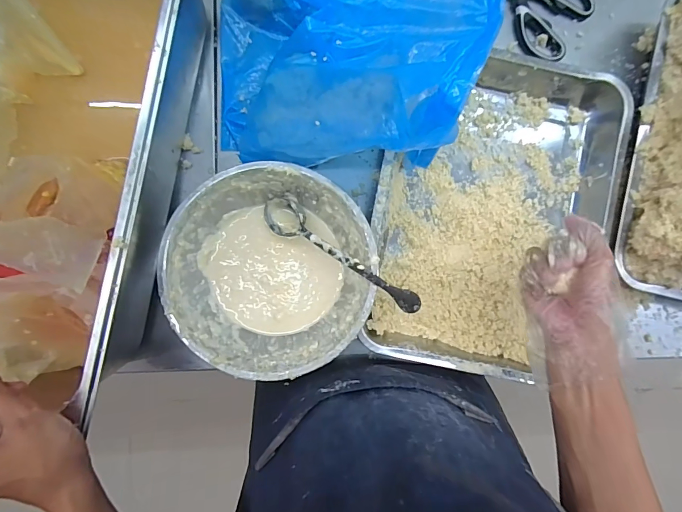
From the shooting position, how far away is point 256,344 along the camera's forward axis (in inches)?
17.81

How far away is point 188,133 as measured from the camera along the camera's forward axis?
47.6 centimetres

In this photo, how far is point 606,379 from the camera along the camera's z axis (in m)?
0.336

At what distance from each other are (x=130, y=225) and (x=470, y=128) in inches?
16.39

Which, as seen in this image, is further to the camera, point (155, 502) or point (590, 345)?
point (155, 502)

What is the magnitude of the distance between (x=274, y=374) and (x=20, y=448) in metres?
0.208

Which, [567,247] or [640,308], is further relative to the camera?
[640,308]

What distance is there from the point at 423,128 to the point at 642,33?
1.270 feet

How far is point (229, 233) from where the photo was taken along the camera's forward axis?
1.555 feet

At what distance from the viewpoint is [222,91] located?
0.477 m

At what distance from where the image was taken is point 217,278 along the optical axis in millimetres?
471

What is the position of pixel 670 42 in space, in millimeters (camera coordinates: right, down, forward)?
(397, -256, 456)

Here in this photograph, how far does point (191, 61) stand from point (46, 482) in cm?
43.2

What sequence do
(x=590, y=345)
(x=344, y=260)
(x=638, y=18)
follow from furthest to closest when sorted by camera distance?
(x=638, y=18), (x=344, y=260), (x=590, y=345)

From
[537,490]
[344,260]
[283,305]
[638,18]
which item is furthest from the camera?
[638,18]

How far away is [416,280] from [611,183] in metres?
0.264

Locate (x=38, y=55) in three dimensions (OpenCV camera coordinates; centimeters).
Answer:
(-34.4, -22.8, 43.1)

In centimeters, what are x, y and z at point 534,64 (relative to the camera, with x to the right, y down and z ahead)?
(23.5, -23.2, 46.2)

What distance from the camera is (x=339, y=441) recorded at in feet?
0.996

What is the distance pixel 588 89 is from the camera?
492 mm

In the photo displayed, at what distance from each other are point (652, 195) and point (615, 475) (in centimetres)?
31.6

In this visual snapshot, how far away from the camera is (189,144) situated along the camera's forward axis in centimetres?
47.4

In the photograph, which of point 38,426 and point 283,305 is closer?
point 38,426
